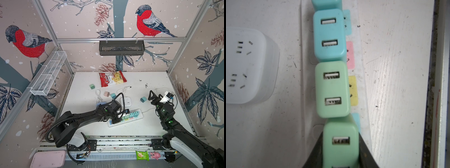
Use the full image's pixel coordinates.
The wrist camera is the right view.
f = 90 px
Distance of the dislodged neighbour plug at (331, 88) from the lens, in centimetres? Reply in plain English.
From the lens, the dislodged neighbour plug at (331, 88) is about 7.0 cm away.
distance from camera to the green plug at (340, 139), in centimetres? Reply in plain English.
Seen from the camera, the green plug at (340, 139) lies at a depth of 6.6 cm.
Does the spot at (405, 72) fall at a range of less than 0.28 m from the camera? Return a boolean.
true
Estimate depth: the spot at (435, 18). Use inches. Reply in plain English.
The distance between the lens and the spot at (435, 18) is 5.9 in.
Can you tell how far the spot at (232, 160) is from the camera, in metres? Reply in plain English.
The estimated depth of the spot at (232, 160) from the camera is 0.147 m.
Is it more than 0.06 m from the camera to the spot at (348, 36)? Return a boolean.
true
